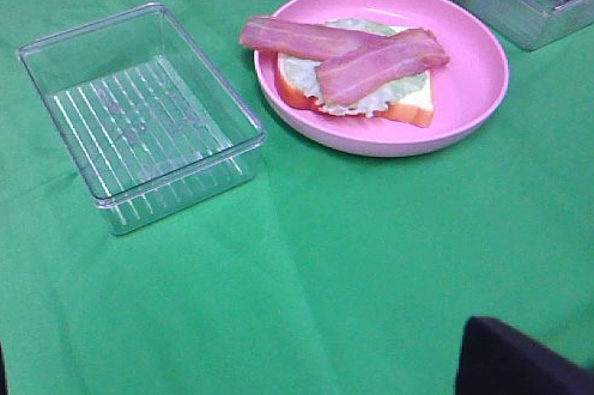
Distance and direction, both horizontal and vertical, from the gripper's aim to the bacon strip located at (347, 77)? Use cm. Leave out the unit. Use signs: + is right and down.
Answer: (+10.0, -0.1)
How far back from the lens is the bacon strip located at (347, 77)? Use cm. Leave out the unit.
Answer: 47.6
